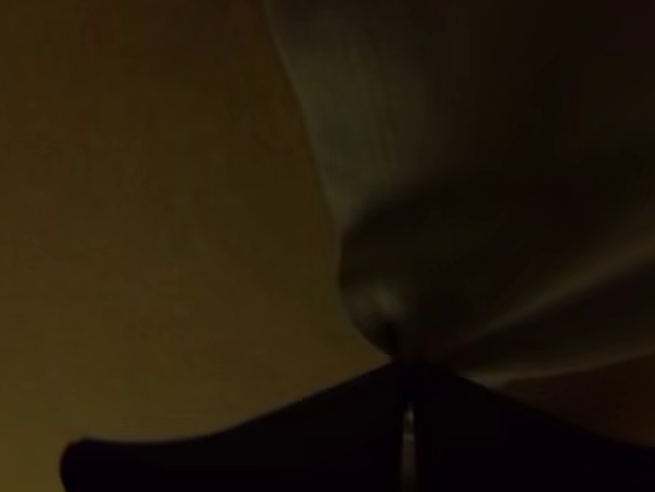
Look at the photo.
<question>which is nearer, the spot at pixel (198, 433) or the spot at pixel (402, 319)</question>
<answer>the spot at pixel (402, 319)</answer>
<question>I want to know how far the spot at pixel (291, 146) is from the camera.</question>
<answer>4.4 inches</answer>
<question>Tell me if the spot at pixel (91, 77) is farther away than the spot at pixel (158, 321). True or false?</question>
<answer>false</answer>
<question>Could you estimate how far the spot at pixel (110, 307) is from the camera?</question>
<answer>5.6 inches</answer>
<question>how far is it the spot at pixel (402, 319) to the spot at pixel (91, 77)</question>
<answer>3.8 inches</answer>
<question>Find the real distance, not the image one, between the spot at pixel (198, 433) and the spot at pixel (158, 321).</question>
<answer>2.0 inches</answer>
